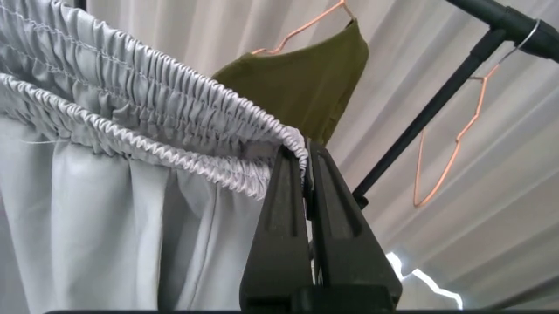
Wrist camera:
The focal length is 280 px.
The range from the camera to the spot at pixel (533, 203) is 1.11 metres.
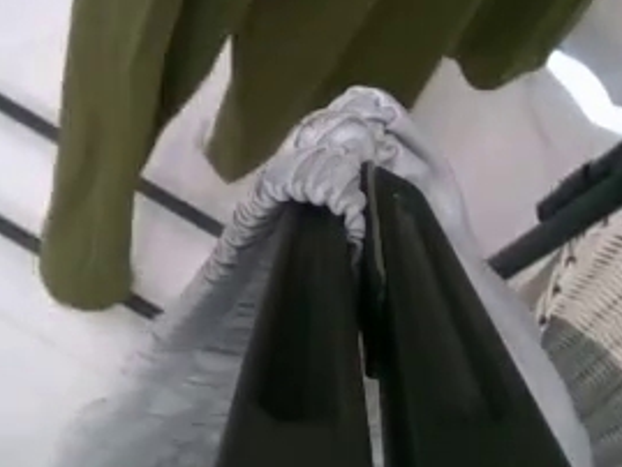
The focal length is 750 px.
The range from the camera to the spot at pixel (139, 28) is 0.36 metres.
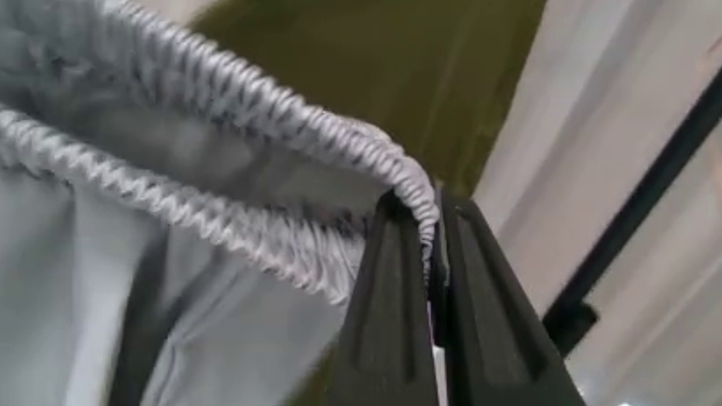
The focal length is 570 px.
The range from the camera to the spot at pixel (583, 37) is 1.01 metres.
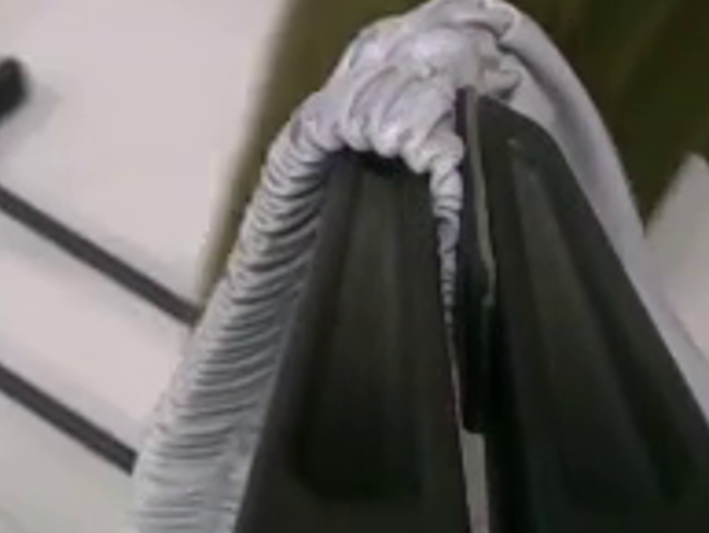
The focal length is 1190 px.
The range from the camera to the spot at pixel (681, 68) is 0.59 metres.
